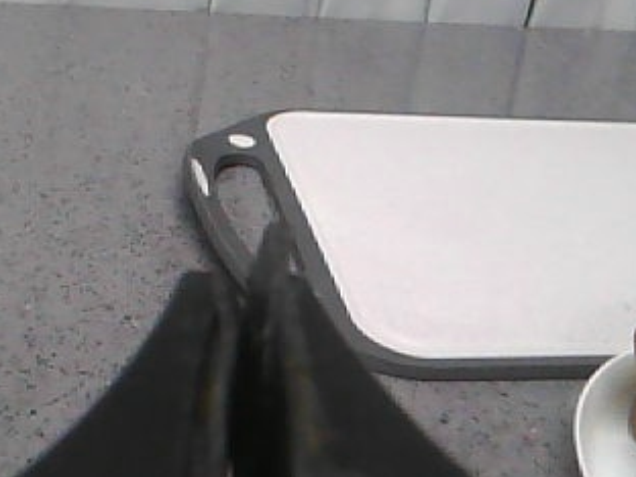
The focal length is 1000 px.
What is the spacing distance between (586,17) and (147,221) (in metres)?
0.53

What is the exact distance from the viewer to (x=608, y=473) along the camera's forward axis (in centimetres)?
37.4

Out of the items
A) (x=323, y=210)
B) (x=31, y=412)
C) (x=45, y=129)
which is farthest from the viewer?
(x=45, y=129)

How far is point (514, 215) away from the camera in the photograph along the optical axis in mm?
541

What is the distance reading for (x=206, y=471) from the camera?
8.1 centimetres

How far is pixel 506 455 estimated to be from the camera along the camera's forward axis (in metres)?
0.38

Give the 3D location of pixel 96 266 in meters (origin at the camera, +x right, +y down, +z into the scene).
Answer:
(-0.098, 0.012, 0.445)

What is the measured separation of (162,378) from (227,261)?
0.36 m

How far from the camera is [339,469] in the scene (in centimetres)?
8.0

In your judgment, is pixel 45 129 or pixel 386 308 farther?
pixel 45 129

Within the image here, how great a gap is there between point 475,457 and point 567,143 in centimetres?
30.6

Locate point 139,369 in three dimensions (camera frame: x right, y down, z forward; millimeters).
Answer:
(-17, 12, 97)

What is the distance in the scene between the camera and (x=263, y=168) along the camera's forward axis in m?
0.54

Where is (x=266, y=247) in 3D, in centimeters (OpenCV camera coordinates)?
(-0.7, 0.1, 12.8)

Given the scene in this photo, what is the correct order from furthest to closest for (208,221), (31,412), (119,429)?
1. (208,221)
2. (31,412)
3. (119,429)

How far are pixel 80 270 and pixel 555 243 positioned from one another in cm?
23.7

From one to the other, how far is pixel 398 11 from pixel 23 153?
404mm

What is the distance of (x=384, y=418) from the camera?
0.295 feet

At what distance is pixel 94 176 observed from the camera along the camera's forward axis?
517 millimetres

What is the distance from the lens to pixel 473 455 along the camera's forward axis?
1.245ft

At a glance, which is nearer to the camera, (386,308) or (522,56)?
(386,308)

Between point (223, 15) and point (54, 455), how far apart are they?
2.392ft

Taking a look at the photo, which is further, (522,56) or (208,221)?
(522,56)
